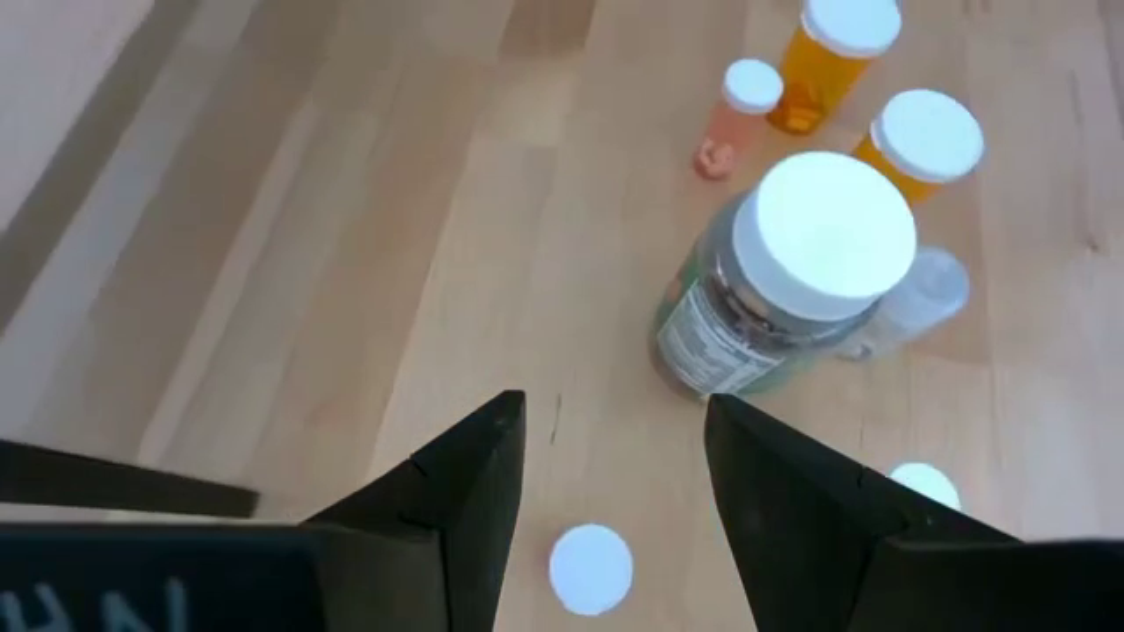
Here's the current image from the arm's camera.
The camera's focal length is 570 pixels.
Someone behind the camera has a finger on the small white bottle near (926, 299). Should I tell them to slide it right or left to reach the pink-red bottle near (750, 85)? Left.
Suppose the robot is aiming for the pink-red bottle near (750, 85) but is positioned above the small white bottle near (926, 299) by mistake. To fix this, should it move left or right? Left.
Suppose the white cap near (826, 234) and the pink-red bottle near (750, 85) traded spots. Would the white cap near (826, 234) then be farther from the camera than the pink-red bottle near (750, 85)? Yes.
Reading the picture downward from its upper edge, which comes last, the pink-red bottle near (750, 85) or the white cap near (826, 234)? The white cap.
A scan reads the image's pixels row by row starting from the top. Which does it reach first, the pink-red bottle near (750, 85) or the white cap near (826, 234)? The pink-red bottle.
